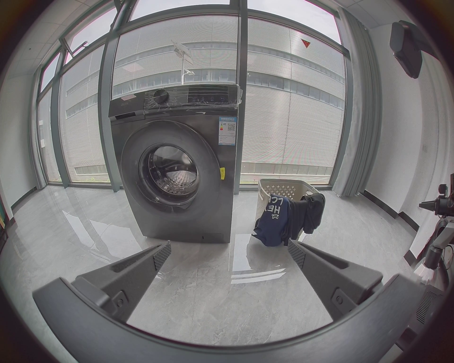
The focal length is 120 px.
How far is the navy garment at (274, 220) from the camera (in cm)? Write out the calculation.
Physical span ≈ 14.6 cm
Edges: (260, 217), (286, 224)
Apparent span = √((286 − 260)² + (224 − 217)²) = 27 px
Distance = focal length × physical span ÷ apparent span = 120 × 14.6 ÷ 27 = 64.9 cm
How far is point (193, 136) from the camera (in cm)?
45.5
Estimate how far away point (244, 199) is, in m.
1.248
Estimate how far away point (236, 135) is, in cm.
46.5
